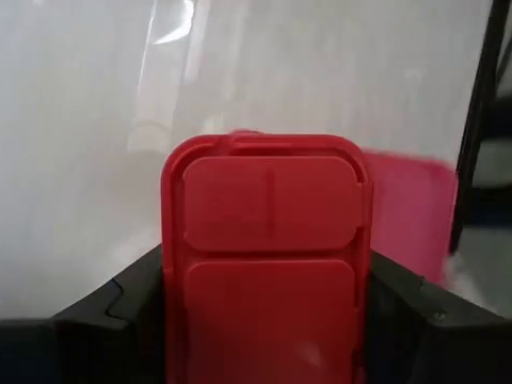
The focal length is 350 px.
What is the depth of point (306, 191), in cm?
7.4
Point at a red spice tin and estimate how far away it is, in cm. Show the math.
Pixel: (267, 255)
Opposite edges: (162, 258), (369, 258)
Apparent span = 369 - 162 = 207 px
True span: about 4.7 cm
Distance from the camera = focal length * true span / apparent span = 350 * 4.7 / 207 = 7.9 cm
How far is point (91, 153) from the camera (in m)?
0.26
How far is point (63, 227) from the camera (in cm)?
26.0
